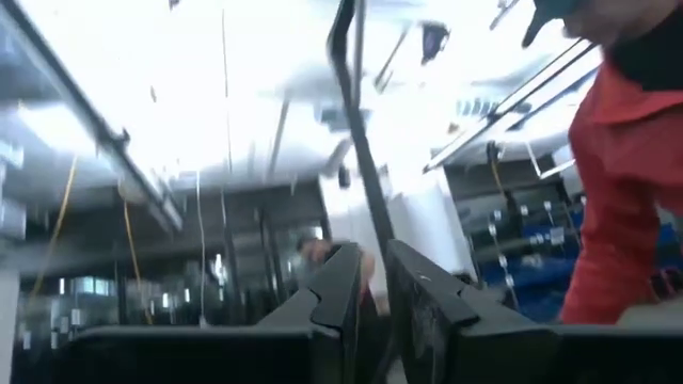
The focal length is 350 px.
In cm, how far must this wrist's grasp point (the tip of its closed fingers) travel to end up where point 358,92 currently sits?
86.7

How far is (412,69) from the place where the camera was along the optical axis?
3.07m

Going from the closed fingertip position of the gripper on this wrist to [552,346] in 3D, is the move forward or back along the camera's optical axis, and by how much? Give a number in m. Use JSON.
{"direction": "back", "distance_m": 0.074}

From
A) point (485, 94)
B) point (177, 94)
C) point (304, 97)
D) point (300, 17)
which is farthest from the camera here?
point (485, 94)

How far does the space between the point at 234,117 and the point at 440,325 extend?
330.7 centimetres

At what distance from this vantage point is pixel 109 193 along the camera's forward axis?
404.1 cm

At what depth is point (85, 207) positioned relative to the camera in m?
3.94

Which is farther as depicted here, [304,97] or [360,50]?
[304,97]

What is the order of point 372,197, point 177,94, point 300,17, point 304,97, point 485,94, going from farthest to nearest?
point 485,94, point 304,97, point 177,94, point 300,17, point 372,197

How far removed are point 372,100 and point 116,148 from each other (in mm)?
2147

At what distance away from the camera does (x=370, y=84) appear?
123.57 inches

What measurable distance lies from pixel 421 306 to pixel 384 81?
3274mm

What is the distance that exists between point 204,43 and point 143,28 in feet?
1.16

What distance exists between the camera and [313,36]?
7.905ft

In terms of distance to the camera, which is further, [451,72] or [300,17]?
[451,72]

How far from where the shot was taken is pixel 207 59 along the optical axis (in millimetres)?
2410

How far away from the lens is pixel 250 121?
3217 millimetres

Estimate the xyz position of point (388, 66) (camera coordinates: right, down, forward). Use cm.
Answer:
(38.7, -111.2, 297.6)

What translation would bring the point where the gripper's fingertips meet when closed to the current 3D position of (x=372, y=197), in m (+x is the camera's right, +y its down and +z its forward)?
(0.060, -0.013, 0.737)

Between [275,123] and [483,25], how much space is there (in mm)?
1953

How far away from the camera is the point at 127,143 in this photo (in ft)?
7.06

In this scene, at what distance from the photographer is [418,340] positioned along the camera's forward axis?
7.4cm

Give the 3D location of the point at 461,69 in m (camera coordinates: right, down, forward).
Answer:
(1.064, -1.139, 3.117)

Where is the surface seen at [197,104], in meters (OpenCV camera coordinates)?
(-1.200, -0.753, 2.828)

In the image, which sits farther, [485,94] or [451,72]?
[485,94]

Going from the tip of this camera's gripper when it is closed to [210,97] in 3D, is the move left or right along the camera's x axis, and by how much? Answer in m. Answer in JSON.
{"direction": "left", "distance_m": 1.092}

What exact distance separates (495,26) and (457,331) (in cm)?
276.0
